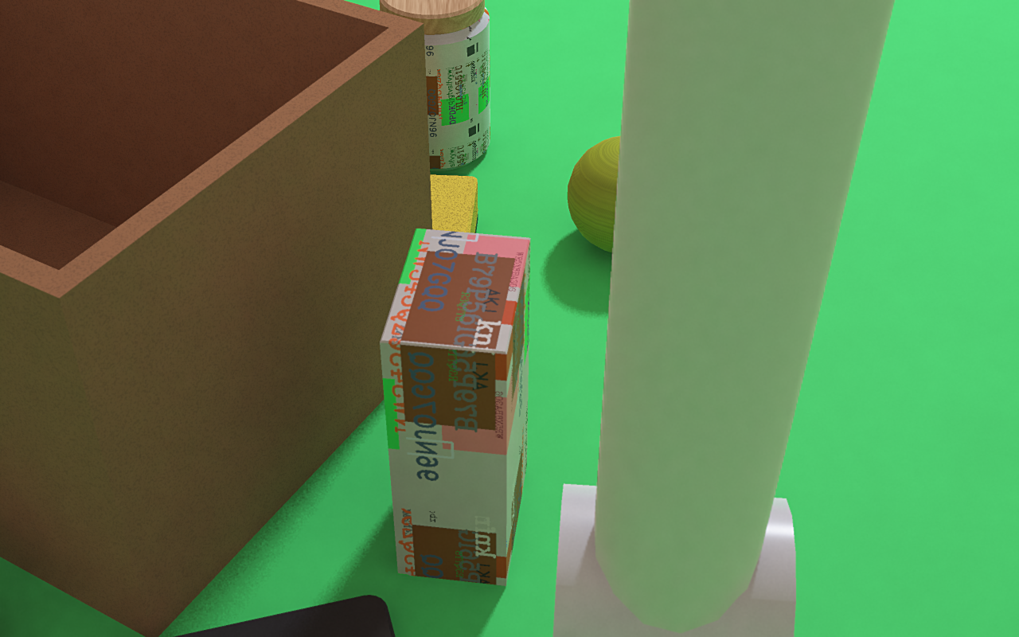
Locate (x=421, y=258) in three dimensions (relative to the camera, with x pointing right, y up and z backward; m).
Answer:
(-0.042, 0.029, -0.641)

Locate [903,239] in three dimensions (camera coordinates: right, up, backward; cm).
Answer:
(27.0, 5.4, -92.2)

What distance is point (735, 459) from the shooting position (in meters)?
0.408

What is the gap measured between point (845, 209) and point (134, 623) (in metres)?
0.557

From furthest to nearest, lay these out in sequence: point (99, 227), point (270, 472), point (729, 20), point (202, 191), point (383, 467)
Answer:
point (99, 227)
point (383, 467)
point (270, 472)
point (202, 191)
point (729, 20)

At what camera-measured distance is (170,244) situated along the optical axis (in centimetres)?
57.5

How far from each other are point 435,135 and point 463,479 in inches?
14.78

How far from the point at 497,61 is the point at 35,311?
629 mm

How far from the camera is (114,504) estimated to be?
60.3 cm

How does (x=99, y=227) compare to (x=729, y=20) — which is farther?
(x=99, y=227)

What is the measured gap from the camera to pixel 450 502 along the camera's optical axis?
0.657m

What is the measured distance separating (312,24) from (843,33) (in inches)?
18.59

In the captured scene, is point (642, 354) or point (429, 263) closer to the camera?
point (642, 354)

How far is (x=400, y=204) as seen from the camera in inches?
29.06

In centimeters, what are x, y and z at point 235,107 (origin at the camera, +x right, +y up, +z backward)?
(-16.1, 12.4, -79.0)

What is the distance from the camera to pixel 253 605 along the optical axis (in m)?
0.684

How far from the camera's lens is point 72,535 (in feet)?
2.116

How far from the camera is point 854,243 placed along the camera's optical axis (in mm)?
919

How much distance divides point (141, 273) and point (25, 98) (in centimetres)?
39.2

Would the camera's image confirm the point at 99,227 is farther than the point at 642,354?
Yes

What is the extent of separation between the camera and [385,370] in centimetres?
60.6

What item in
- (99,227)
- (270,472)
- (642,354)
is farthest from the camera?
(99,227)

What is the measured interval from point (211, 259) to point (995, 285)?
1.747 feet
